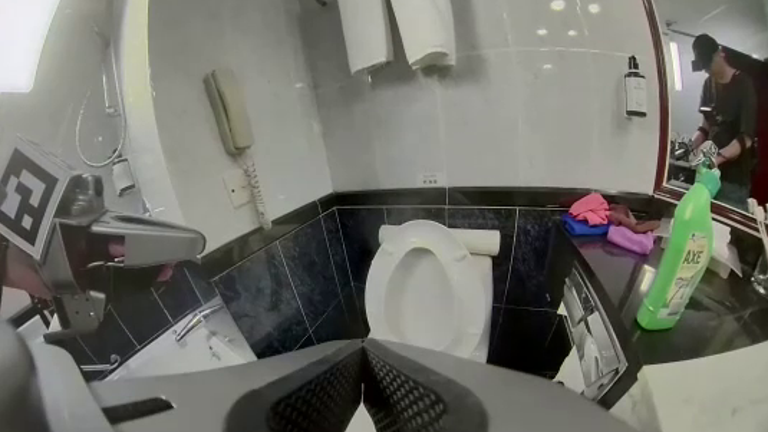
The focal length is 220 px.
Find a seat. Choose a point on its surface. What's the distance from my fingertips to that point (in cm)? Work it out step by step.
Where the fingertips would meet: pixel (348, 330), depth ≈ 10.7 cm
Seat: pixel (429, 283), depth ≈ 59.6 cm
Forward = object depth - fingertip depth = 59.6 - 10.7 = 48.9 cm
Right of the fingertips ≈ 20.1 cm
Down from the fingertips ≈ 10.4 cm
Distance = √(forward² + right² + down²) = √(48.9² + 20.1² + 10.4²) = 53.9 cm
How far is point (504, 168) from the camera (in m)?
0.57
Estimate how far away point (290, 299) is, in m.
0.72
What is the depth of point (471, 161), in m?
0.61
